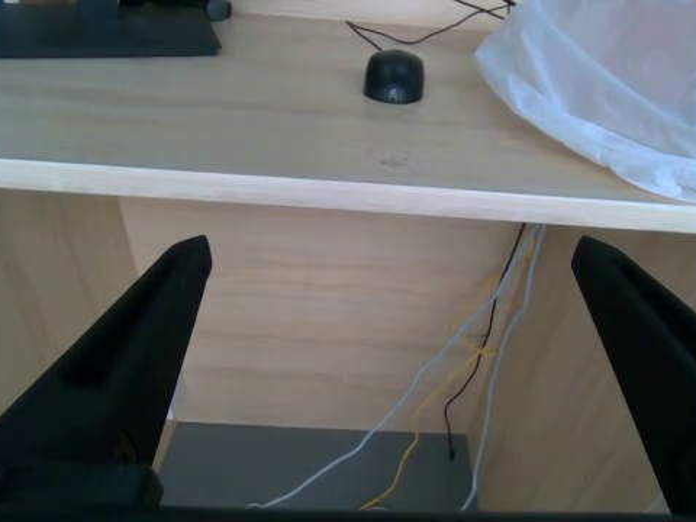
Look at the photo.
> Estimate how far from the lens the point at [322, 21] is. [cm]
59.2 cm.
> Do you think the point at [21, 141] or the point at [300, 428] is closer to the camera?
The point at [21, 141].
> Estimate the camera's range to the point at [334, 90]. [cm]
38.7 cm.
